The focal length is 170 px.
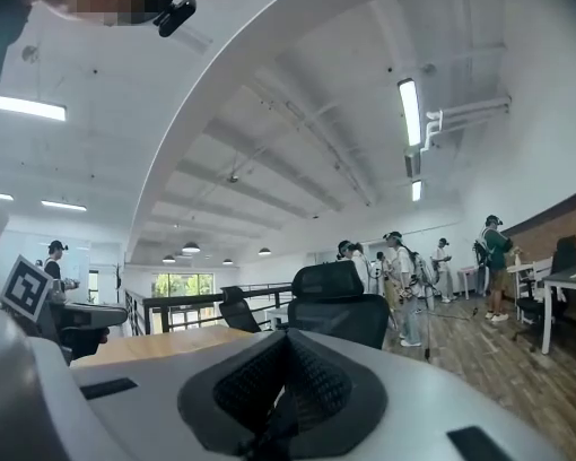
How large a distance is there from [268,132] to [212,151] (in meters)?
1.283

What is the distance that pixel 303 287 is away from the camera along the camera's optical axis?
0.833 metres

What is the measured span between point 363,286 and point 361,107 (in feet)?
9.277

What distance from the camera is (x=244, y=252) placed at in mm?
7974

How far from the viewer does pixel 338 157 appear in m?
3.293

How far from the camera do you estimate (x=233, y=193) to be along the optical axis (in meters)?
4.990

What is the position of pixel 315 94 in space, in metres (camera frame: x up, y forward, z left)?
(1.948, 2.118, -0.392)

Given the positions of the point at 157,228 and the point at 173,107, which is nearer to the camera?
the point at 173,107

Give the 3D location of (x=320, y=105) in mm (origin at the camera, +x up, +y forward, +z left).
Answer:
(1903, 2311, -485)

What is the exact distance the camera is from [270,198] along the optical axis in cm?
555.5

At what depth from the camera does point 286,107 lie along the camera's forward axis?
215.6cm

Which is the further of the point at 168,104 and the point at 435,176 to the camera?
the point at 435,176

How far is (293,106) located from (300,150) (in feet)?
4.227

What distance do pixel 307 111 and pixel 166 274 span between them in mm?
7511

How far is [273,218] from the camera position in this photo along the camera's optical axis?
286.48 inches

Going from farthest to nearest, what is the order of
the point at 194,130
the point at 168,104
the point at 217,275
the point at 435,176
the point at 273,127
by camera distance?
1. the point at 217,275
2. the point at 435,176
3. the point at 273,127
4. the point at 168,104
5. the point at 194,130

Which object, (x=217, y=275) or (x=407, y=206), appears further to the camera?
(x=217, y=275)

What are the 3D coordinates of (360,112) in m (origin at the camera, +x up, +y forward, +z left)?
(1.915, 2.386, -1.158)

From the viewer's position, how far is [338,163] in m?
3.488

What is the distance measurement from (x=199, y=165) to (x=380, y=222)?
5.704 m

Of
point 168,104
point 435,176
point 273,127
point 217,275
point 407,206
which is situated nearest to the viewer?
point 168,104

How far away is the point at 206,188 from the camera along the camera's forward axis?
450.4 centimetres

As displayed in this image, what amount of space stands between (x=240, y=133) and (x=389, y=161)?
325.9 centimetres
